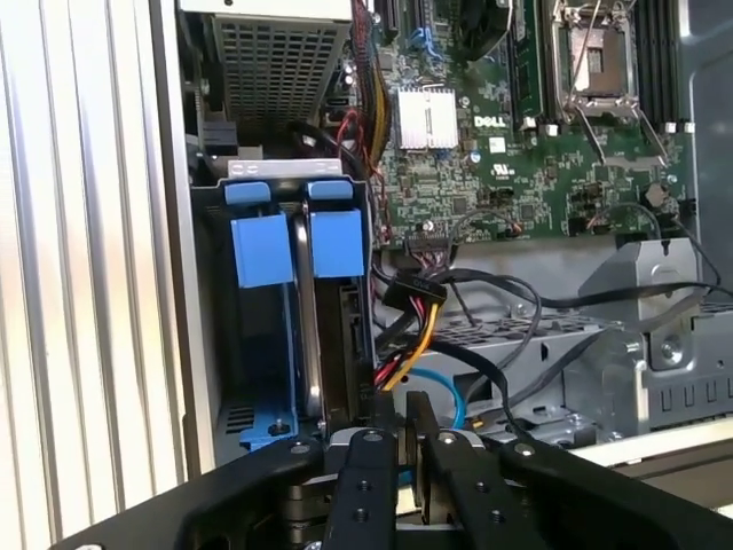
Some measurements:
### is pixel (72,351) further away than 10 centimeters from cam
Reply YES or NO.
YES

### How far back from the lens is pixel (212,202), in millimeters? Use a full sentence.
Pixel (212,202) sits 177 millimeters from the camera.

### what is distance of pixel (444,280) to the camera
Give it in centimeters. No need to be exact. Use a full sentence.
Pixel (444,280) has a depth from the camera of 33 centimeters.

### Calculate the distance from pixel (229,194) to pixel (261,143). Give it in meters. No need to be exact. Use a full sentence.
The vector from pixel (229,194) to pixel (261,143) has a length of 0.15 meters.

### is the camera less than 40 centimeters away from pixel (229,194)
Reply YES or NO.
YES

